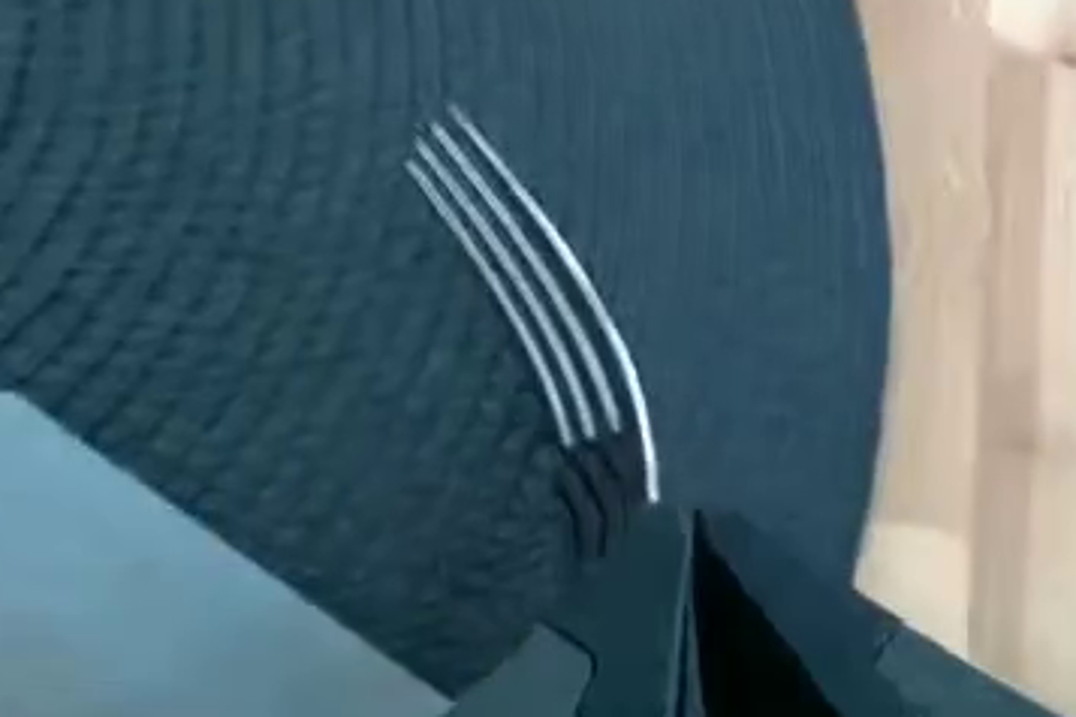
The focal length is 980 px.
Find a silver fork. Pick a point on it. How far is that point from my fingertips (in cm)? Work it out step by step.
Where the fingertips would meet: pixel (704, 556), depth ≈ 11.0 cm
Silver fork: pixel (534, 275), depth ≈ 15.4 cm
Forward = object depth - fingertip depth = 15.4 - 11.0 = 4.4 cm
Right of the fingertips ≈ -2.2 cm
Down from the fingertips ≈ -3.6 cm
Straight-line distance = √(forward² + right² + down²) = √(4.4² + (-2.2)² + (-3.6)²) = 6.1 cm
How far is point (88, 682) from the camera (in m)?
0.104
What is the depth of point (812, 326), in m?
0.172
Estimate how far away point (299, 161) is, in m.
0.149
